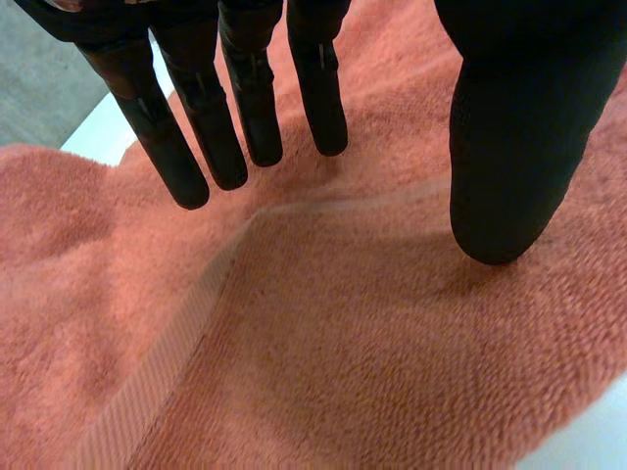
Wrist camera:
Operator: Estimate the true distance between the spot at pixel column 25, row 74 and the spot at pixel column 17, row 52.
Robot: About 26mm.
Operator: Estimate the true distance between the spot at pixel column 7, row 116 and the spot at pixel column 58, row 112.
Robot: About 58mm.
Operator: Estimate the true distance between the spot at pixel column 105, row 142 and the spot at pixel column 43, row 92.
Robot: About 172mm.
